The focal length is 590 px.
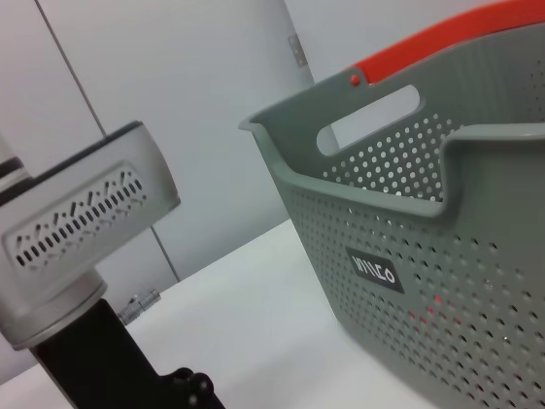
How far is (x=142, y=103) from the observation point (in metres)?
0.77

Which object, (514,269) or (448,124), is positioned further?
(448,124)

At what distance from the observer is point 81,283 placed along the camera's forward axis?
0.982 ft

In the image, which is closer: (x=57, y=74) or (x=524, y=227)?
(x=524, y=227)

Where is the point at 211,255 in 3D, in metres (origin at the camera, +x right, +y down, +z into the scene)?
(-0.088, 0.074, 0.847)

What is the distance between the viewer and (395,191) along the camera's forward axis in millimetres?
554

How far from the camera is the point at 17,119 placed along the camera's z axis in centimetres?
71.7

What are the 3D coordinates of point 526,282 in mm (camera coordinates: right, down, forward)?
(100, 31, 235)

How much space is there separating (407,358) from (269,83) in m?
0.53

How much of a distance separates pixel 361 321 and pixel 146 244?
45.4cm

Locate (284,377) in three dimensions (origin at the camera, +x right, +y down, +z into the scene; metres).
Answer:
(0.009, 0.141, 0.481)

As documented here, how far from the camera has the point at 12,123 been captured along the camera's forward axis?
0.72m

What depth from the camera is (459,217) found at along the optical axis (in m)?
0.25

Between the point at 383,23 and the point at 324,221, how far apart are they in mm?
336

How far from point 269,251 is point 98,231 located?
0.46 metres

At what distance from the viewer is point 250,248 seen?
78.9cm

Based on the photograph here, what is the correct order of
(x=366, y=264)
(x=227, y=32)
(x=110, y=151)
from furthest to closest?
(x=227, y=32)
(x=366, y=264)
(x=110, y=151)

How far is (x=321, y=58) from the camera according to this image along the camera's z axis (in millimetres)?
759

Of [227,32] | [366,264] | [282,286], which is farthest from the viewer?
[227,32]

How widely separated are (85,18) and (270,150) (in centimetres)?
42.6

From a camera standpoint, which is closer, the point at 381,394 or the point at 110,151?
the point at 110,151

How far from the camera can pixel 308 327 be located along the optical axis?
1.760 feet

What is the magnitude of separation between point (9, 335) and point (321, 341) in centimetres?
28.2
